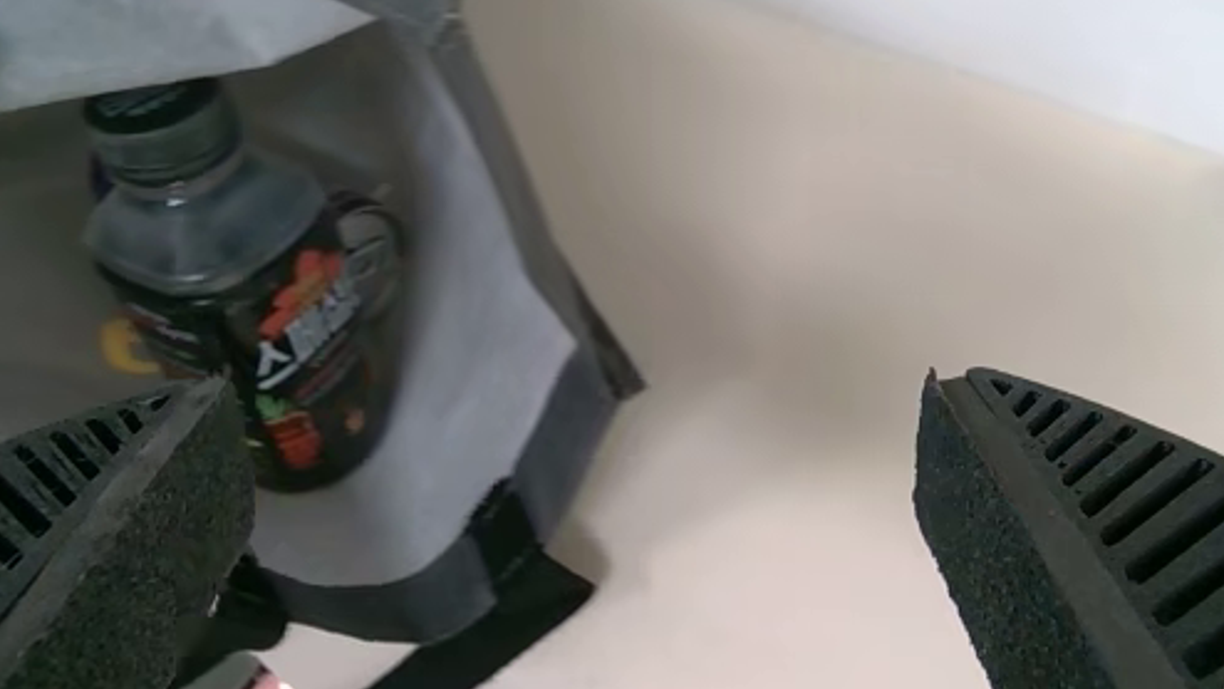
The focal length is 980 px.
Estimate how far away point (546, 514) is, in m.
0.332
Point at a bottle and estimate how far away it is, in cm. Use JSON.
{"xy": [214, 239], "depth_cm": 29.8}
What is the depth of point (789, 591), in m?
0.341
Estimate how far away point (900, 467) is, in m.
0.356
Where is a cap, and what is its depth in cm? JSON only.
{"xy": [159, 135], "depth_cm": 28.1}
